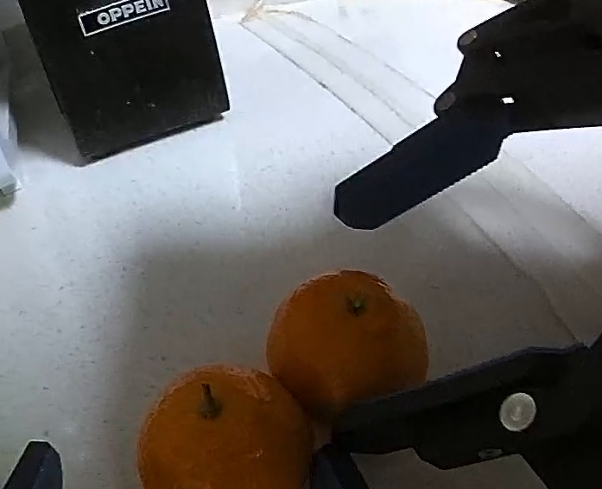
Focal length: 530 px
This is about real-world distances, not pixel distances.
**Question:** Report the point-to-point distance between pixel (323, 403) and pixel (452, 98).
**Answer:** 8.8 centimeters

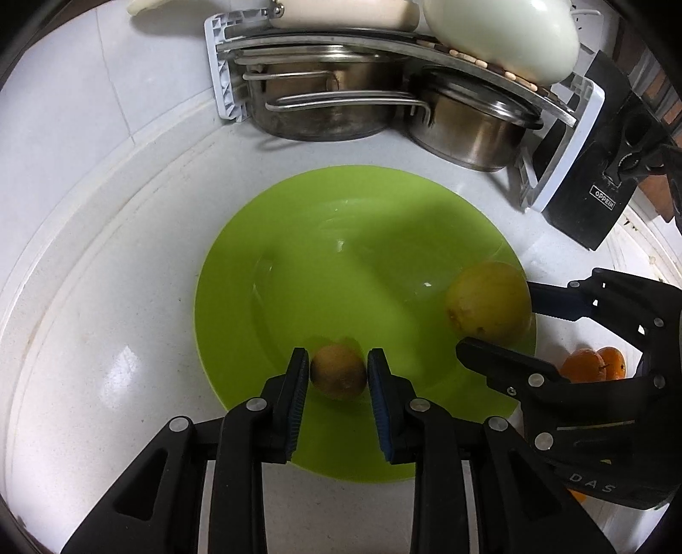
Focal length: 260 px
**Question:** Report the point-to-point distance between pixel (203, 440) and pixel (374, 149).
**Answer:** 29.1 centimeters

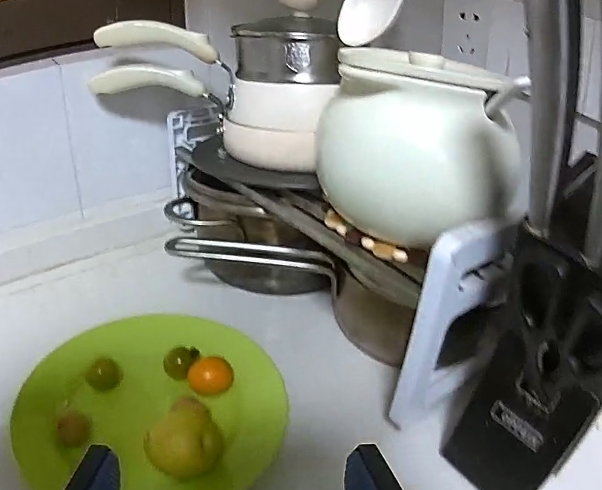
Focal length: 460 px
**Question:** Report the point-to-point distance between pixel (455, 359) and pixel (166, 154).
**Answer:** 42.1 centimeters

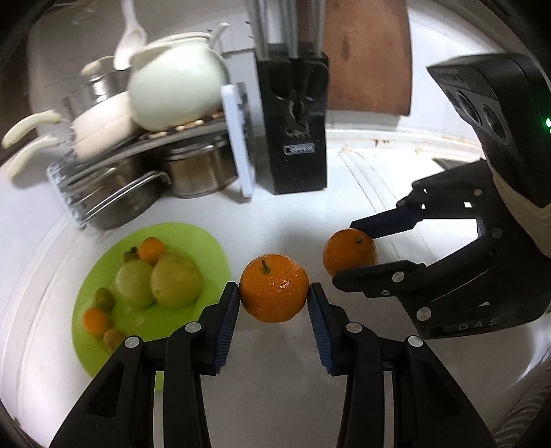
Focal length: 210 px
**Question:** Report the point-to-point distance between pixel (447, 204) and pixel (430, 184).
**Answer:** 2.4 centimeters

